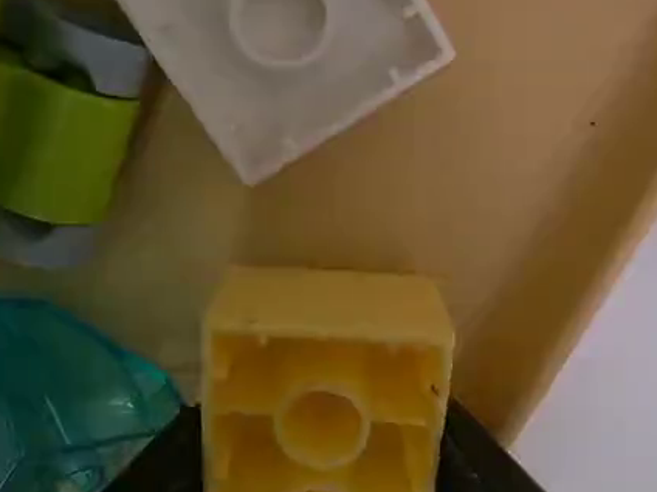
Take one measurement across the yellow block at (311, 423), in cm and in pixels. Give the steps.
Physical span ≈ 3.1 cm
Opposite edges: (203, 423), (443, 423)
Apparent span = 443 − 203 = 240 px
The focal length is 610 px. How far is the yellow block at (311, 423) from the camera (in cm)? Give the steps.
Depth = focal length × physical span ÷ apparent span = 610 × 3.1 ÷ 240 = 7.9 cm
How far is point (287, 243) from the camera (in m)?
0.10
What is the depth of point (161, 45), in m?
0.08
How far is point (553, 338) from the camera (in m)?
0.10
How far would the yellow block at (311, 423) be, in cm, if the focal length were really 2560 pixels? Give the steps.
Depth = focal length × physical span ÷ apparent span = 2560 × 3.1 ÷ 240 = 33.1 cm
